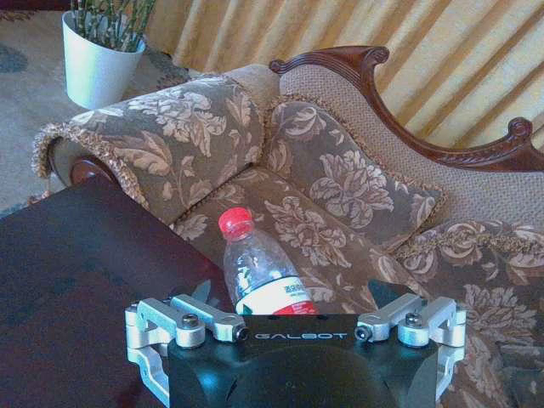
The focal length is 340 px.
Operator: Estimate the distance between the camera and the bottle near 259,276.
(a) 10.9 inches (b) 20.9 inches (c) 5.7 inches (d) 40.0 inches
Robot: (a)
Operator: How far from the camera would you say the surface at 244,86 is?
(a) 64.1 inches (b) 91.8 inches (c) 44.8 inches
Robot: (c)
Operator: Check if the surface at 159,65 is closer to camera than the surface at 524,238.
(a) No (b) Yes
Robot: (a)
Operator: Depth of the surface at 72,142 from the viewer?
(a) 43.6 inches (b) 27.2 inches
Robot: (b)
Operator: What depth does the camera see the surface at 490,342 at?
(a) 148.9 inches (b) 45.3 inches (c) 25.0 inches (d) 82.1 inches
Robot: (b)
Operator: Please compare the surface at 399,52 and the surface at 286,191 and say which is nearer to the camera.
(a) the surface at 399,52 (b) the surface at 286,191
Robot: (b)
